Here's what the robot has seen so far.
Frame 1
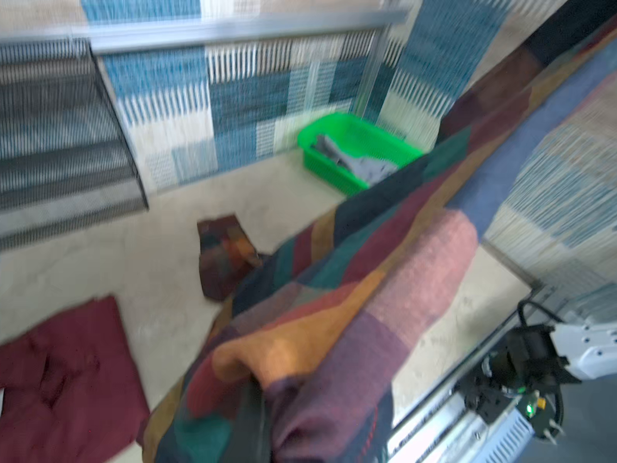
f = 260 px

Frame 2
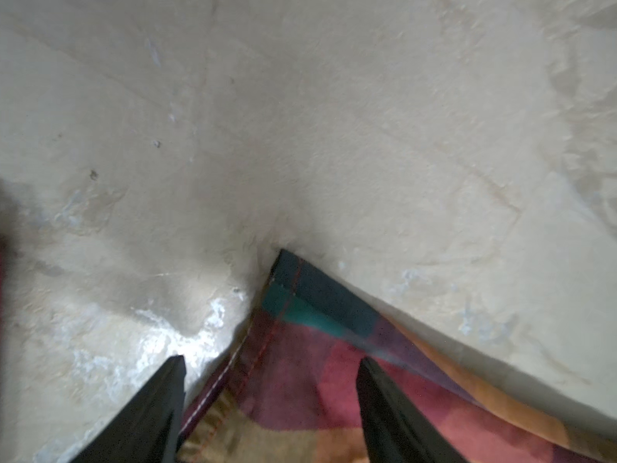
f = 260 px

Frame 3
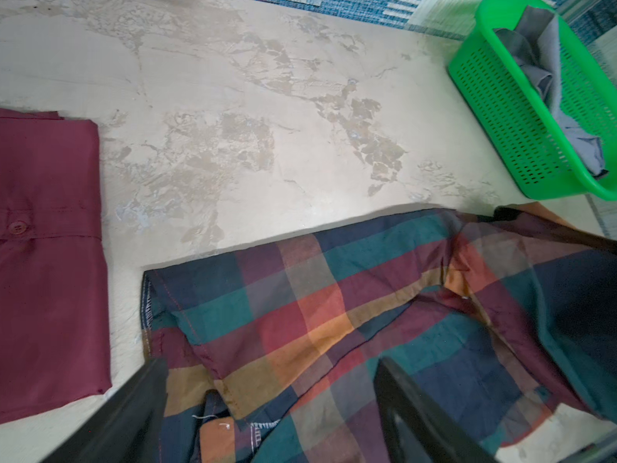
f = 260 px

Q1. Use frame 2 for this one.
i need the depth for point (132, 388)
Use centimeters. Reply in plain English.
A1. That's 10.3 cm.

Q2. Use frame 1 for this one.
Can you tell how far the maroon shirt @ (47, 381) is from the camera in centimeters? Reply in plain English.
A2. Approximately 38.0 cm.

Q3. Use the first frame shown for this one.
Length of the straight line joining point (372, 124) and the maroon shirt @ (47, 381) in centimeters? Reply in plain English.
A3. ~109.6 cm

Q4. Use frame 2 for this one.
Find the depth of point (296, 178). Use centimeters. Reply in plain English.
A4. It's 9.9 cm away.

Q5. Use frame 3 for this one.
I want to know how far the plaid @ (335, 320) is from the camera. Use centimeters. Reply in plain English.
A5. Somewhere near 29.7 cm.

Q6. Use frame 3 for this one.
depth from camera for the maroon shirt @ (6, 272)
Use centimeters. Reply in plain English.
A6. 18.2 cm.

